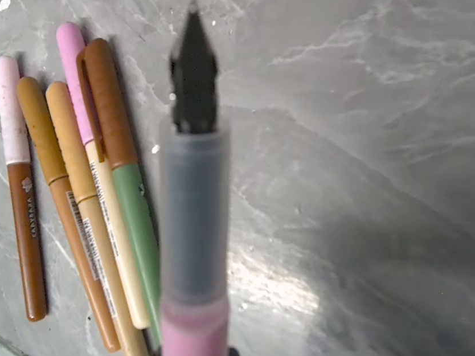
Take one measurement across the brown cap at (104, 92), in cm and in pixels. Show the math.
Actual span ≈ 5.6 cm
Edges: (92, 41), (123, 165)
Span in pixels = √((123 − 92)² + (165 − 41)²) = 128 px
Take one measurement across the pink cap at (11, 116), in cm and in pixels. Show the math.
Actual span ≈ 5.7 cm
Edges: (5, 56), (17, 162)
Span in pixels = √((17 − 5)² + (162 − 56)²) = 107 px
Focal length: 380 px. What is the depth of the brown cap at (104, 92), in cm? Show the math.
Distance from the camera = focal length × actual span ÷ span in pixels = 380 × 5.6 ÷ 128 = 16.6 cm
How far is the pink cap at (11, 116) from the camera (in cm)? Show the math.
Distance from the camera = focal length × actual span ÷ span in pixels = 380 × 5.7 ÷ 107 = 20.2 cm
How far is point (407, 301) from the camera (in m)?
0.116
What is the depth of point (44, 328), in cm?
21.1
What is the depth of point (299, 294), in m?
0.134
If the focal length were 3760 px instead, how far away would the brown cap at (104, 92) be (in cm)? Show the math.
Distance from the camera = focal length × actual span ÷ span in pixels = 3760 × 5.6 ÷ 128 = 164.5 cm
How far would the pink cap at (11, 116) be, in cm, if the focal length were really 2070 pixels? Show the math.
Distance from the camera = focal length × actual span ÷ span in pixels = 2070 × 5.7 ÷ 107 = 110.3 cm
